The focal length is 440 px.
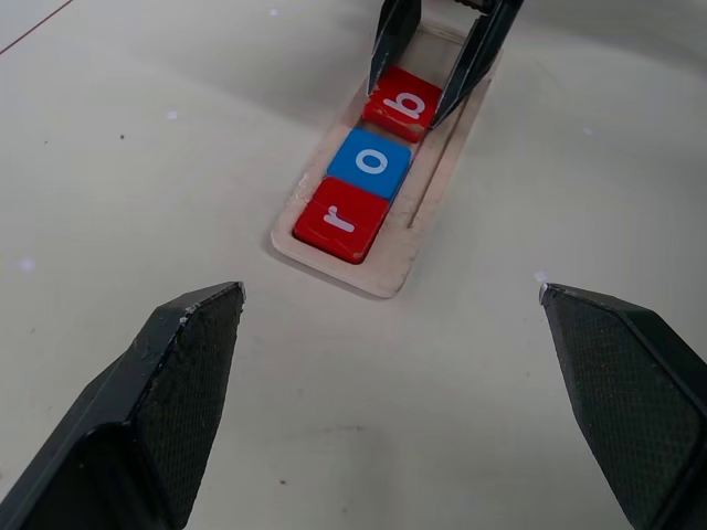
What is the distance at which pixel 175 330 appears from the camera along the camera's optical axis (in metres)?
0.070

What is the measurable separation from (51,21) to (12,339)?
177mm

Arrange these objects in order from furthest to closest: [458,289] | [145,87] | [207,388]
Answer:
[145,87]
[458,289]
[207,388]

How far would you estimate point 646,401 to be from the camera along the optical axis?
6.7 cm

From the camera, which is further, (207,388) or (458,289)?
(458,289)

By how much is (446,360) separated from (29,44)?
258 mm

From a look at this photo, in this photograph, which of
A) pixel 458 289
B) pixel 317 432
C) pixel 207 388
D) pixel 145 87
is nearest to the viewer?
pixel 207 388

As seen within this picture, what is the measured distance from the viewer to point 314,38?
24.0 cm

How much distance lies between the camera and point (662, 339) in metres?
0.069

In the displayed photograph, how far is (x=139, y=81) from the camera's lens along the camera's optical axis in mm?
217

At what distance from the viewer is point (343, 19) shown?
24.8 centimetres

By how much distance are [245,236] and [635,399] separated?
0.151 m

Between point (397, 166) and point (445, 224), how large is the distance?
0.112ft

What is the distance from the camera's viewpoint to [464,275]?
0.186m

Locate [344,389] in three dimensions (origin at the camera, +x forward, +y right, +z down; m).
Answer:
(0.161, -0.004, 0.045)

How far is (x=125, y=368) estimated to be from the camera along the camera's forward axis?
64 millimetres

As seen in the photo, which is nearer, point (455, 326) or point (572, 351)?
point (572, 351)

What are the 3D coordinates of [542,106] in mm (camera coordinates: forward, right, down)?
(233, 102, -87)

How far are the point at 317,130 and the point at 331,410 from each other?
13.2cm

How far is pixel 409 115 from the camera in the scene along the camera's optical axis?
0.209 m

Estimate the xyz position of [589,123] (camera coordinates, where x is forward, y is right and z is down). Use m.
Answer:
(0.230, 0.126, -0.077)

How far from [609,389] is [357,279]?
0.365ft

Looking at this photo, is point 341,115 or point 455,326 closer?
point 455,326
